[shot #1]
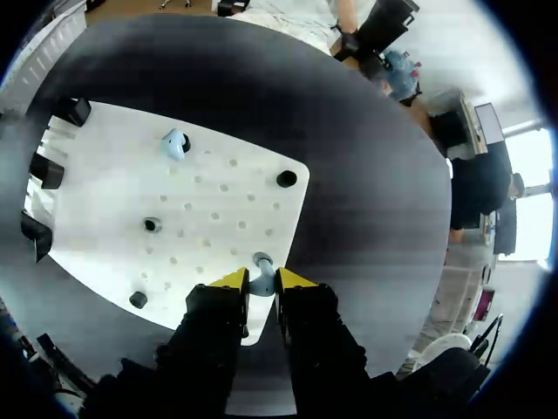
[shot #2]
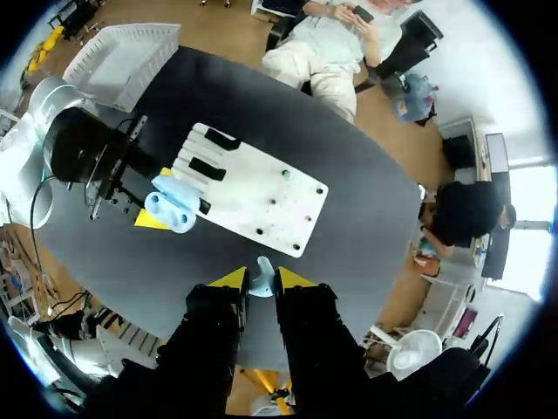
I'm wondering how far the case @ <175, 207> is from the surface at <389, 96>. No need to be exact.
2153 millimeters
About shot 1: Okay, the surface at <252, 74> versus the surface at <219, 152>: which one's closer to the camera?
The surface at <219, 152> is nearer the lens.
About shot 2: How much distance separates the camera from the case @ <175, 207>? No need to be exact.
Roughly 149 millimeters from the viewpoint.
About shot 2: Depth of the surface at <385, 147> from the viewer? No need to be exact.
1358 millimeters from the camera.
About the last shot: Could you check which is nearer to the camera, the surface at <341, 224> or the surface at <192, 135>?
It's the surface at <192, 135>.
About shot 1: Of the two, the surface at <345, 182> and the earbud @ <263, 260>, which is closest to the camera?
Should be the earbud @ <263, 260>.
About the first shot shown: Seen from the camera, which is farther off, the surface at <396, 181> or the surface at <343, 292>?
That's the surface at <396, 181>.
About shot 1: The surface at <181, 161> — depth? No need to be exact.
Somewhere near 120 millimeters.
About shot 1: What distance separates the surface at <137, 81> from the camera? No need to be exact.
Its depth is about 116 millimeters.
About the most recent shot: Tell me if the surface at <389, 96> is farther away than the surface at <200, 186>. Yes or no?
Yes.
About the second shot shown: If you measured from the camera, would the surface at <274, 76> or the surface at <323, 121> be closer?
That's the surface at <323, 121>.
